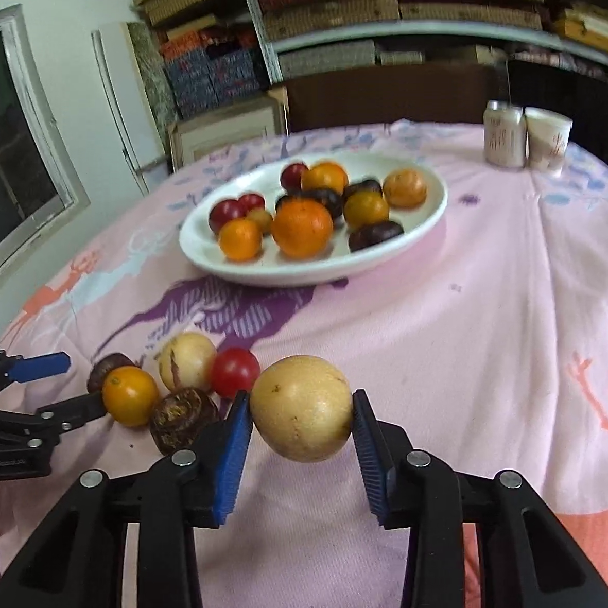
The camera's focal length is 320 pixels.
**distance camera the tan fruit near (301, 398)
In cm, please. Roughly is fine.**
10 cm.

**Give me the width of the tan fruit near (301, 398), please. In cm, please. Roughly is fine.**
4 cm.

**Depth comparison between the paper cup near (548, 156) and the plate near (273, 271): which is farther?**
The paper cup.

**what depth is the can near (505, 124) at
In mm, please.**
294 mm.

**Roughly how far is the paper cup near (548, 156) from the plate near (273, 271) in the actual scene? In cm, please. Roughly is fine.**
40 cm.

